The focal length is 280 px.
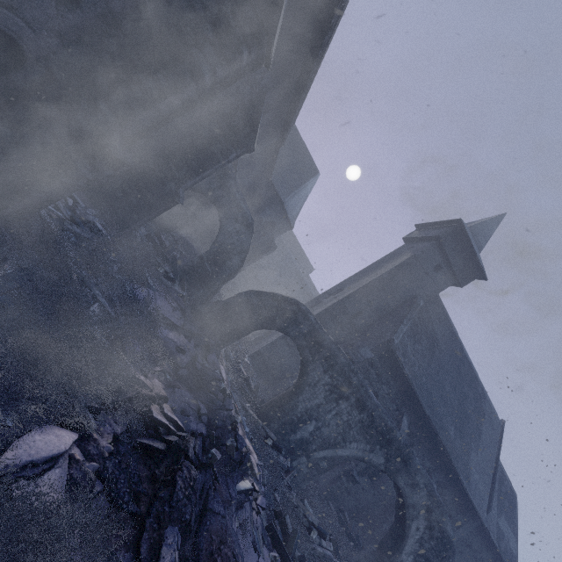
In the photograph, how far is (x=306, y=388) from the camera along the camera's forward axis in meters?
10.5

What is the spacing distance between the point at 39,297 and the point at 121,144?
8.30ft

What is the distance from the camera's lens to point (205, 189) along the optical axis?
11094 mm

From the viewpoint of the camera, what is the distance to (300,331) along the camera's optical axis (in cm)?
1042

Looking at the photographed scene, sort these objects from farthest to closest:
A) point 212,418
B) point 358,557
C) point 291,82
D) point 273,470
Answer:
point 358,557 → point 273,470 → point 291,82 → point 212,418

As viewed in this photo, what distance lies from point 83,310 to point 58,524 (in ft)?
9.26

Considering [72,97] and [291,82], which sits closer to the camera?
[72,97]

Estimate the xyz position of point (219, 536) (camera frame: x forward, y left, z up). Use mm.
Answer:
(4488, 975, -4075)

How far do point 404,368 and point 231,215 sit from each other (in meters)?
11.5

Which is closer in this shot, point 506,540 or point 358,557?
point 358,557

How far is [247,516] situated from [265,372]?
35.7 ft

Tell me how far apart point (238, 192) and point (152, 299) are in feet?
19.5

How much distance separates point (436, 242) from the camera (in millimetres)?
17547

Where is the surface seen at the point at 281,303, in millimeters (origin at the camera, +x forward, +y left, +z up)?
(10336, -16, -824)

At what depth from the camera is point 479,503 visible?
1694cm

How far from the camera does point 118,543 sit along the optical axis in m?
2.96

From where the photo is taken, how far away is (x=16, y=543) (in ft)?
7.20

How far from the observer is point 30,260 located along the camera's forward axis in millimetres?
4262

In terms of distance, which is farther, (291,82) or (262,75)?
(291,82)

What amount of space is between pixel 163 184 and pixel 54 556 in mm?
7946

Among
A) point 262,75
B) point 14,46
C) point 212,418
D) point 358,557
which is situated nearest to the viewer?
point 14,46

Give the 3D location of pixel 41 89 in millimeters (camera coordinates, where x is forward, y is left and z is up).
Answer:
(3930, 3346, 2683)

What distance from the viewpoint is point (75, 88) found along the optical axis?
398 cm
